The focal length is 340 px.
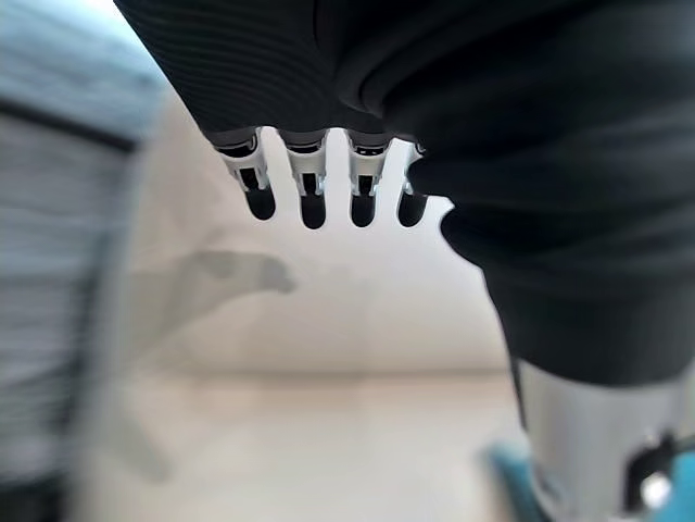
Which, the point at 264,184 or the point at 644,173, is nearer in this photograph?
the point at 644,173

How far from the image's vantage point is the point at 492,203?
6.3cm

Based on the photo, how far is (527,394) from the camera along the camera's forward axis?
0.259ft

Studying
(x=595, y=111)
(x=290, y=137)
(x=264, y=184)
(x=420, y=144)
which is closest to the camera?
(x=595, y=111)

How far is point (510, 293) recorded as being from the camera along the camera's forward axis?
0.07m

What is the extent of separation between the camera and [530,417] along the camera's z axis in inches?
3.21

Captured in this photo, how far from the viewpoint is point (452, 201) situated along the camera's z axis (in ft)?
0.23

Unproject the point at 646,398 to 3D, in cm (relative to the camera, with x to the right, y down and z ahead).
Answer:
(5.6, 2.3, 6.6)

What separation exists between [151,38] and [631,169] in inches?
3.54

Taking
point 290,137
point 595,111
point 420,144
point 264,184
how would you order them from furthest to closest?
point 264,184 > point 290,137 > point 420,144 > point 595,111

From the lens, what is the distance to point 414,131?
66mm

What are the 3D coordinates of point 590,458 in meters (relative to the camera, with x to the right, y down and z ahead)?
(0.052, 0.039, 0.075)

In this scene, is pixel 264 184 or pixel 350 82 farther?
pixel 264 184

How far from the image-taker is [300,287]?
410mm

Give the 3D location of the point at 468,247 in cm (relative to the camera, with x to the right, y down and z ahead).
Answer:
(2.4, -0.7, 7.1)

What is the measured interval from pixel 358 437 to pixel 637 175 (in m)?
0.43

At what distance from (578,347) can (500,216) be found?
0.03 m

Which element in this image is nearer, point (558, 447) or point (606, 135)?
point (606, 135)

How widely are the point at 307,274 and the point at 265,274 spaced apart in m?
0.05

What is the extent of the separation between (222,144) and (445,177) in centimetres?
8.7

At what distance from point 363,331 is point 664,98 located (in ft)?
1.34

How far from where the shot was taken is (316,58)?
0.229 ft

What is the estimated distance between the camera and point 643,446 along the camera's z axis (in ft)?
0.23
